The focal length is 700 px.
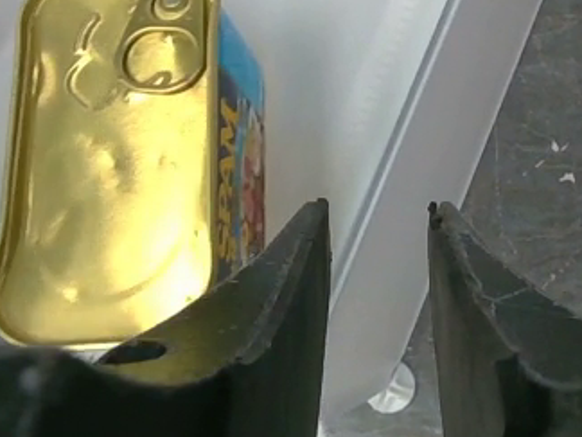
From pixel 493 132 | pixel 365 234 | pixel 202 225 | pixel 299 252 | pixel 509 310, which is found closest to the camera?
pixel 509 310

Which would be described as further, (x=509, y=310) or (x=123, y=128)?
(x=123, y=128)

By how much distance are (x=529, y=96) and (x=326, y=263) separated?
0.415 meters

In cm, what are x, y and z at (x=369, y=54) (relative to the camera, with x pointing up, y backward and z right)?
(5.1, -21.4, 2.4)

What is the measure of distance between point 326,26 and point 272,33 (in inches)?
0.71

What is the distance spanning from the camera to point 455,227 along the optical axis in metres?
0.123

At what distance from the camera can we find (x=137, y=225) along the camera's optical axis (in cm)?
17.0

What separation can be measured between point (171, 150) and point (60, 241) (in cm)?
3.3

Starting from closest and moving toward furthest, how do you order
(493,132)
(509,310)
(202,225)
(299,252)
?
(509,310), (299,252), (202,225), (493,132)

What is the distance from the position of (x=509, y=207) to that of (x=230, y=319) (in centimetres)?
43.8

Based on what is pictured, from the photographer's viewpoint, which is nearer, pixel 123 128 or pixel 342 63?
pixel 123 128

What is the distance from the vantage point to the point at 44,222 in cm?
17.6

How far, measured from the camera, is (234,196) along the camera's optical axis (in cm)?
17.8

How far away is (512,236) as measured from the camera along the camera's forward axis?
0.491 meters

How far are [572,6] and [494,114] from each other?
0.371ft

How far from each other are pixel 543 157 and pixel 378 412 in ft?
0.708

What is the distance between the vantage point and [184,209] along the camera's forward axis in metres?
0.168

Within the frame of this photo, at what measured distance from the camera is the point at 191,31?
0.582ft

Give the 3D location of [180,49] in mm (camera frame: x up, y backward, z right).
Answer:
(43, -178, -27)

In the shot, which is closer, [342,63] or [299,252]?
[299,252]

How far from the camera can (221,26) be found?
17.9 centimetres

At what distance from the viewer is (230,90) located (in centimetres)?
18.4

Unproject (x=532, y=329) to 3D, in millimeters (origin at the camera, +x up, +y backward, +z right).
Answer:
(-13, -81, 28)
